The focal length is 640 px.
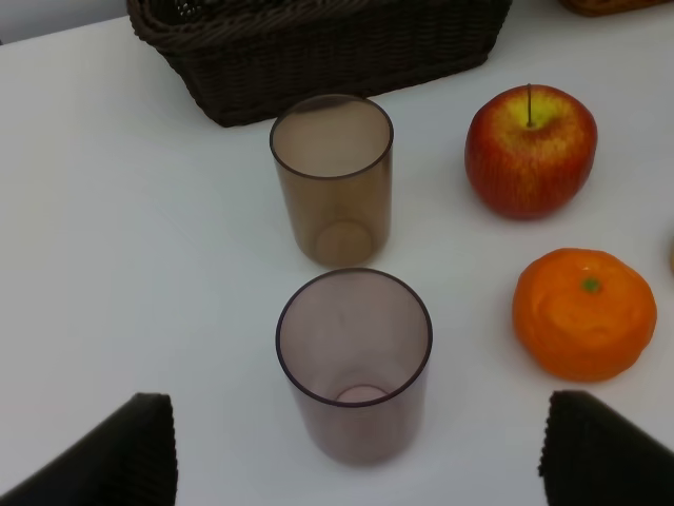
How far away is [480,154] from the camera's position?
42.4 centimetres

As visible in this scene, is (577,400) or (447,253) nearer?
(577,400)

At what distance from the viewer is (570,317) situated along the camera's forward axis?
0.354 metres

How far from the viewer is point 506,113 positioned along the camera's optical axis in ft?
1.357

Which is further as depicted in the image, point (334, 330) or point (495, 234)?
point (495, 234)

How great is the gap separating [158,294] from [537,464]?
25.9cm

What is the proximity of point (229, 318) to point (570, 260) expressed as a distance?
21.2cm

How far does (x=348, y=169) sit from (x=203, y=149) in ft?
0.476

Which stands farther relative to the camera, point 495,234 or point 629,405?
point 495,234

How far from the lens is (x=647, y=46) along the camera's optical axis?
56.6cm

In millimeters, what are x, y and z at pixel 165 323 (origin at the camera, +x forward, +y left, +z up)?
(410, 113, -42)

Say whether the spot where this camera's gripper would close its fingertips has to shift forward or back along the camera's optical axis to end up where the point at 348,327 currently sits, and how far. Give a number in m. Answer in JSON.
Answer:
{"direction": "forward", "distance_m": 0.224}

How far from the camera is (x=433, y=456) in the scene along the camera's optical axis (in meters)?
0.364

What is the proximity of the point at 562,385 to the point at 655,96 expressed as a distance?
27.2 cm

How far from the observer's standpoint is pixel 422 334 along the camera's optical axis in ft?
1.012

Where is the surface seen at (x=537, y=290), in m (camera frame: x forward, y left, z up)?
(0.366, -0.111, -0.019)

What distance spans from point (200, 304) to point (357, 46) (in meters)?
0.230

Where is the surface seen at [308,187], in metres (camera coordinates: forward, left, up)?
(0.361, 0.020, 0.040)

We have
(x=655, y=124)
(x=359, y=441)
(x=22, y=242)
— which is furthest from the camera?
(x=655, y=124)

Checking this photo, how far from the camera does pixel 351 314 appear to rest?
1.121 feet

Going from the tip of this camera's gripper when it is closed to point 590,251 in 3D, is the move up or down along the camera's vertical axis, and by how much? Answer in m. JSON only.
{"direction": "up", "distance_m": 0.033}

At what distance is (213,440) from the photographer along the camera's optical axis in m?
0.369

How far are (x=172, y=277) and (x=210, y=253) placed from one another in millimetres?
31

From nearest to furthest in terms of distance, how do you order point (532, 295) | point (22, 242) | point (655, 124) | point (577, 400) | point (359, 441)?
point (577, 400)
point (359, 441)
point (532, 295)
point (22, 242)
point (655, 124)

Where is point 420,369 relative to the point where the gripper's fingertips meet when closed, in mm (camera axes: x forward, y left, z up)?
(170, -32, -22)

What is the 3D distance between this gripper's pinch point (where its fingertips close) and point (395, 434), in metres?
0.217

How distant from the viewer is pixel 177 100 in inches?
21.13
